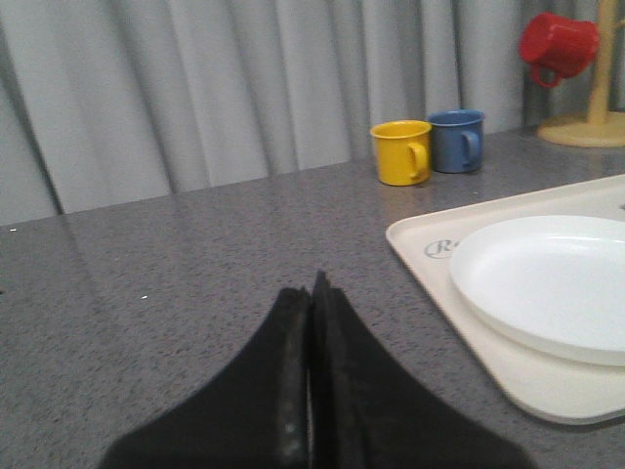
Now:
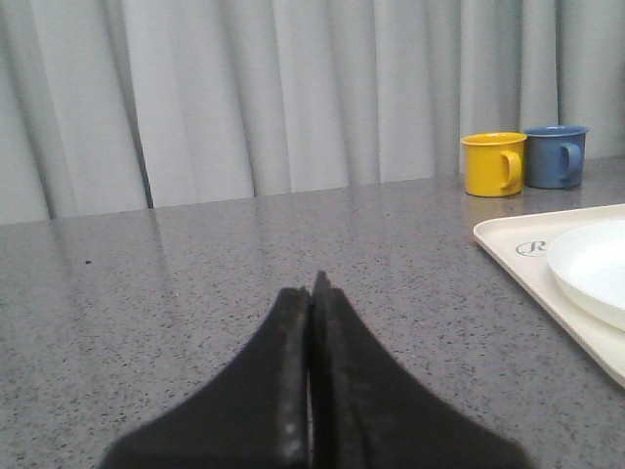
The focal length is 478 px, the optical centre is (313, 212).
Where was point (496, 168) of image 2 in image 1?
[405, 160]
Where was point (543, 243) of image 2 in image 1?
[449, 242]
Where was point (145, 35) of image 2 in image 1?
[30, 31]
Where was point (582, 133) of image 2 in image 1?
[479, 121]
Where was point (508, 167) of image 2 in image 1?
[415, 159]
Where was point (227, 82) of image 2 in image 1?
[128, 78]
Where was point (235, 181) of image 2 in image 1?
[150, 180]
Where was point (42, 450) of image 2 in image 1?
out of view
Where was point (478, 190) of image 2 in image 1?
[390, 179]
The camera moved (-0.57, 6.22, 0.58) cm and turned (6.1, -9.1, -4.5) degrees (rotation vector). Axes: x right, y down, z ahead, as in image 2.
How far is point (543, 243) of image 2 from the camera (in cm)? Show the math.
Match in image 1: (449, 242)
Lens distortion: small
Without the rotation = (449, 242) rotated by (-6.1, 9.1, 4.5) degrees = (533, 312)
Parallax in y = 312 - 243 = 69 px
Pixels from centre = 312 - 212 = 100 px
Depth = (focal length · move down - pixels from centre · move ahead) / parallax = (478 · 6.22 - 100 · 0.58) / 69 = (2973.16 - 58) / 69 = 2915.16 / 69 = 42.2 cm
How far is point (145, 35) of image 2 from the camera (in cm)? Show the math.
Match in image 1: (30, 31)
Lens distortion: small
Without the rotation = (30, 31) rotated by (-6.1, 9.1, 4.5) degrees = (143, 81)
Parallax in y = 81 - 35 = 46 px
Pixels from centre = 81 - 212 = -131 px
Depth = (focal length · move down - pixels from centre · move ahead) / parallax = (478 · 6.22 - (-131) · 0.58) / 46 = (2973.16 - (-75.98)) / 46 = 3049.14 / 46 = 66.3 cm
